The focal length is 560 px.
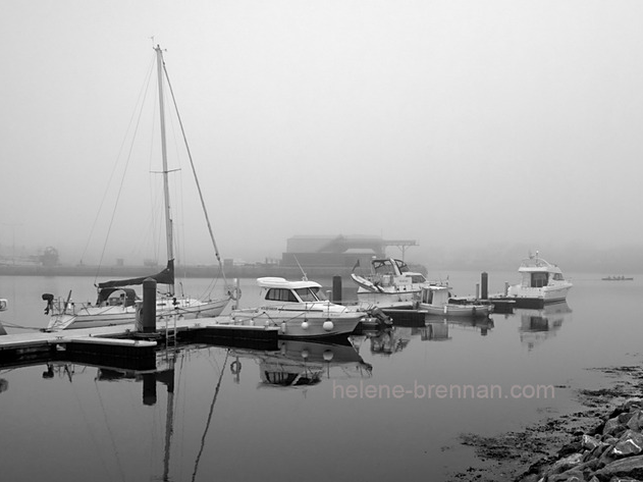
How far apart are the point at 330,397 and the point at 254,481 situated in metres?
6.61

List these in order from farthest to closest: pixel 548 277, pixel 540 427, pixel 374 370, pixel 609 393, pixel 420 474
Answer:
1. pixel 548 277
2. pixel 374 370
3. pixel 609 393
4. pixel 540 427
5. pixel 420 474

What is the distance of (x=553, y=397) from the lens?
630 inches

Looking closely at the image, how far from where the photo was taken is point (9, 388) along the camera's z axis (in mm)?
17487

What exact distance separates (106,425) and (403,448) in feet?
24.2

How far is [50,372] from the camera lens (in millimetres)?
19892

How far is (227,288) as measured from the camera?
117 feet

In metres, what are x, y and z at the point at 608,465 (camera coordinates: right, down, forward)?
(3.88, 3.03, 7.43)

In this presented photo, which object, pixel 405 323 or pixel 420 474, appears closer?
pixel 420 474

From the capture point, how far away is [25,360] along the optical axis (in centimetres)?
2129

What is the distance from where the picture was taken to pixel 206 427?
45.0 ft

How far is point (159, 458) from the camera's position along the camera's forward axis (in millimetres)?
11445

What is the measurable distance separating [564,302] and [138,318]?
153 feet

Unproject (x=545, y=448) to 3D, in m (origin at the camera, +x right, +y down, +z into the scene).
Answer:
(4.53, 4.20, 11.15)

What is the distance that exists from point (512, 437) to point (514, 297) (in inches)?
1709

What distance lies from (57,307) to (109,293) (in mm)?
4220

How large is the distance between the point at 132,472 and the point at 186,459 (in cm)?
110

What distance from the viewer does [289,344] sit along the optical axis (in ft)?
86.0

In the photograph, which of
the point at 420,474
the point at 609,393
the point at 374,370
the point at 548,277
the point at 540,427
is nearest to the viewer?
the point at 420,474

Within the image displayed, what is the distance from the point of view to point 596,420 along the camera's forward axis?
520 inches

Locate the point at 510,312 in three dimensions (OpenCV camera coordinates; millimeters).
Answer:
(15607, 5926, 45767)

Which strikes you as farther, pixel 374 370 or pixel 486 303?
pixel 486 303
